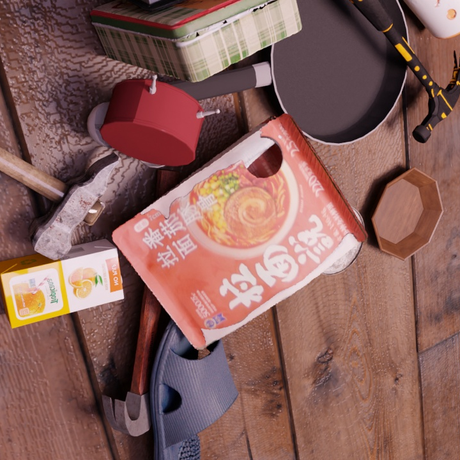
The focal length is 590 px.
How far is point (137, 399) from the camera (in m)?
0.64
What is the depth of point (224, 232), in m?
0.59
